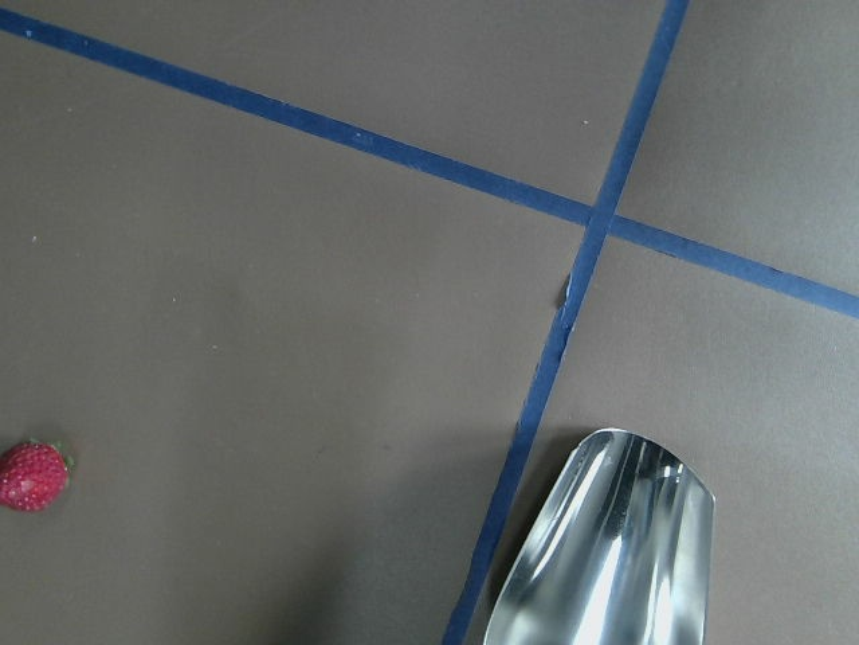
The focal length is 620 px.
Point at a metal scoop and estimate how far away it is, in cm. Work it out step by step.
Location: (612, 563)
Endpoints: (528, 535), (710, 548)
Apparent size = √((710 − 528)² + (548 − 535)²) = 182 px
True size ≈ 8.6 cm
Depth = focal length × true size ÷ apparent size = 620 × 8.6 ÷ 182 = 29.3 cm
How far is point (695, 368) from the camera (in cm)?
30.5
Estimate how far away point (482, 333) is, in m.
0.30
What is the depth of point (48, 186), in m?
0.30
